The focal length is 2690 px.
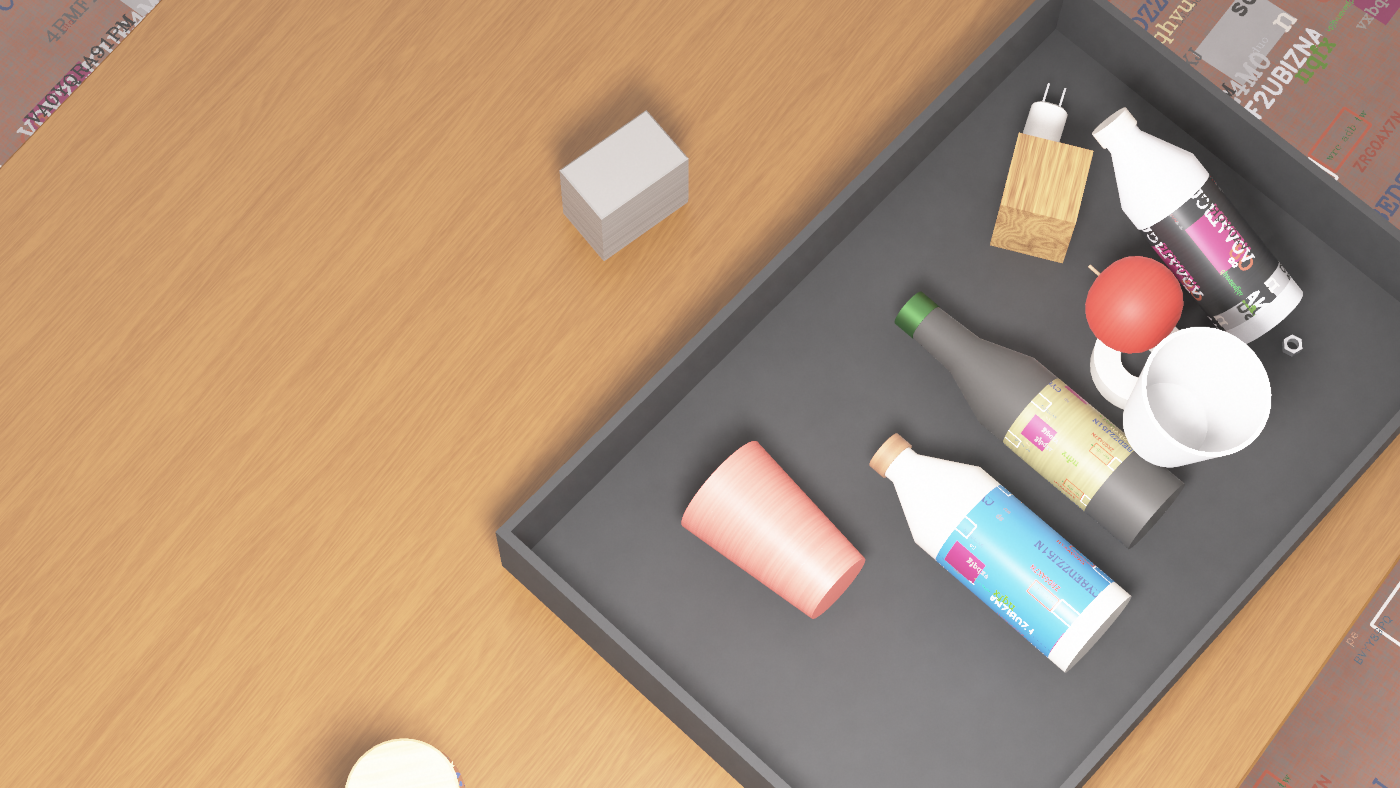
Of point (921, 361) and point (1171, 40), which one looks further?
point (1171, 40)

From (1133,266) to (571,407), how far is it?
0.411 meters

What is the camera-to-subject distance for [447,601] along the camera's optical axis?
1.884 m

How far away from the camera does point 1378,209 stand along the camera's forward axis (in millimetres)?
2881

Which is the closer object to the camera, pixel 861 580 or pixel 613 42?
pixel 861 580

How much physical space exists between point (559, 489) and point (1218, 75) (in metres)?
1.341

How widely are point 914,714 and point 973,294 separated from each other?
12.58 inches

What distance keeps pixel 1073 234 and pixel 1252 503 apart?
24.0 cm

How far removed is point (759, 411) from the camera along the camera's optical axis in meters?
1.935

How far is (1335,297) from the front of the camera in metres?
1.972

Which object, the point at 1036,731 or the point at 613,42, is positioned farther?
the point at 613,42

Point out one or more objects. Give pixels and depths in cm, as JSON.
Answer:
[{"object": "nut", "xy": [1288, 349], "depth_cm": 194.9}, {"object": "bottle", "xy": [1197, 231], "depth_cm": 189.1}]

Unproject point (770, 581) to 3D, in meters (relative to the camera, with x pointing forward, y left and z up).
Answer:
(1.839, -0.048, -0.128)

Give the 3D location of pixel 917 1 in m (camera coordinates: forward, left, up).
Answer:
(2.062, -0.166, 0.300)

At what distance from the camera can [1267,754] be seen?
2664 mm

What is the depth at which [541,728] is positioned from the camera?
185.2 cm

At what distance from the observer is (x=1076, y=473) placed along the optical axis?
73.46 inches

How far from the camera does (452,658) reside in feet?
6.134
